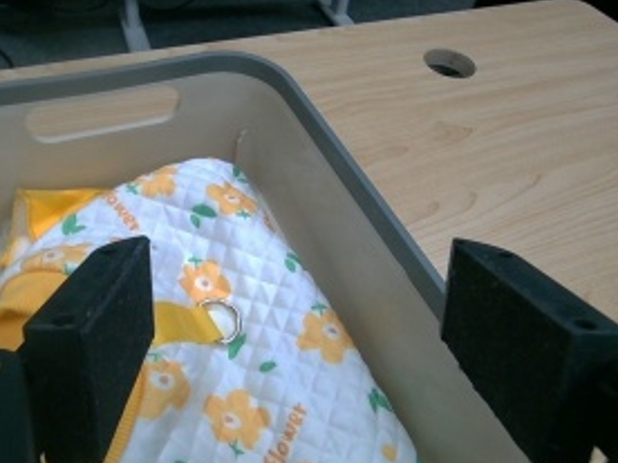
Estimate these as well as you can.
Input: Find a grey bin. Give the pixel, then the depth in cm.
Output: (361,213), 22.7 cm
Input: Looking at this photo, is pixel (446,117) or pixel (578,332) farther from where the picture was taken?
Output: pixel (446,117)
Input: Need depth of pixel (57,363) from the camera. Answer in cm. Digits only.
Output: 6.4
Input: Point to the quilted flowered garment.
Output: (249,345)
